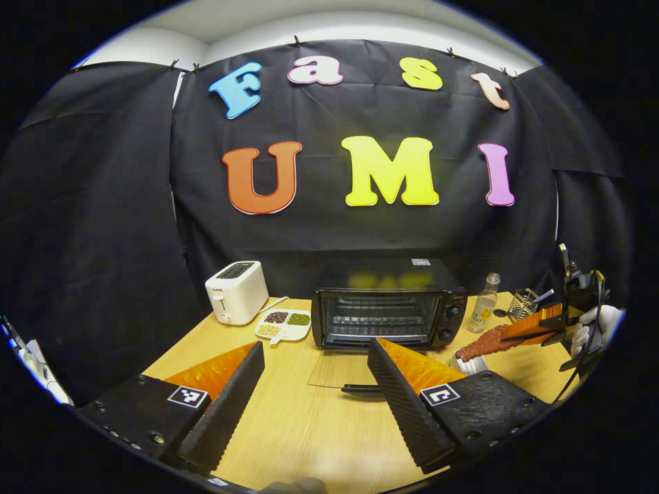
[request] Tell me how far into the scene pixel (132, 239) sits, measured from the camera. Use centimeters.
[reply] 52.0 cm
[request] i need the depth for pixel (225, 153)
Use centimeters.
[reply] 69.3 cm
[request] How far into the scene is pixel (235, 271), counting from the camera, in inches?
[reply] 24.6 in
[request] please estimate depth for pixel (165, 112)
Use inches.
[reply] 21.5 in
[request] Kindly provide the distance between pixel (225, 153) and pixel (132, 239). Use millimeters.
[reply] 499 mm
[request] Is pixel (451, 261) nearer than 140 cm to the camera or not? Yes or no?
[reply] yes
